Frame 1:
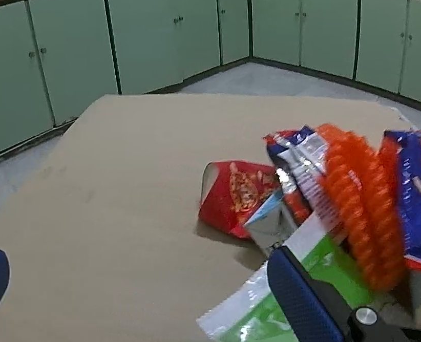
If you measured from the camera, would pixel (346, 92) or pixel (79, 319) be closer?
pixel (79, 319)

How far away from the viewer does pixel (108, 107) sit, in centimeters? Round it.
about 52 cm

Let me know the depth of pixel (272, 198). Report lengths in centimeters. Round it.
about 25 cm

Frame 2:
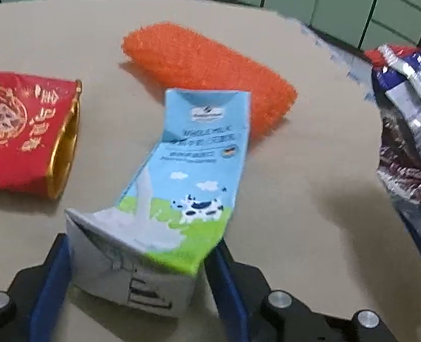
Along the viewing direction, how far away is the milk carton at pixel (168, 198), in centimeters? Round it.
about 13 cm

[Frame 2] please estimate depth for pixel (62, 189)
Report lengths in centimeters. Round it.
about 15 cm

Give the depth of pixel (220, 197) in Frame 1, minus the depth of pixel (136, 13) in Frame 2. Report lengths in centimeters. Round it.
-7 cm

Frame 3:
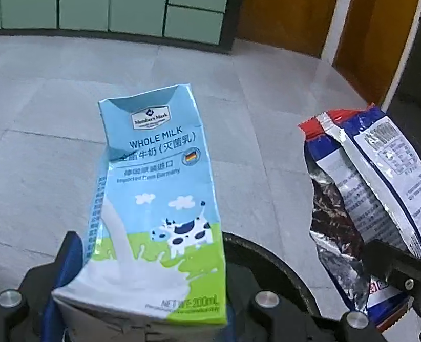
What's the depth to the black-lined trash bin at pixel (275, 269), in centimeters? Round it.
about 46 cm

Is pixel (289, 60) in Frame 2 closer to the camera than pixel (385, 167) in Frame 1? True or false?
false

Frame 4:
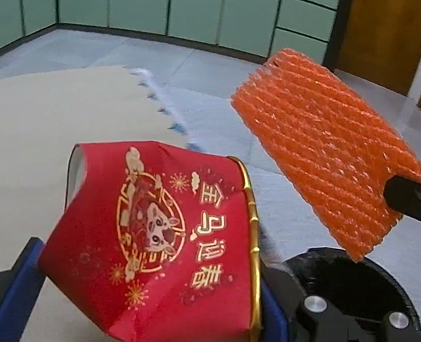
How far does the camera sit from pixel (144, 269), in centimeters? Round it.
about 9 cm

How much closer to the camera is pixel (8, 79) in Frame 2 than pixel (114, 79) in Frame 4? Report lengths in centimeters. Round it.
24 cm

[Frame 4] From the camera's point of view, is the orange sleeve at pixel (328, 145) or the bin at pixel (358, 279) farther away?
the bin

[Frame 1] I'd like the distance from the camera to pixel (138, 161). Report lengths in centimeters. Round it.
about 37 cm

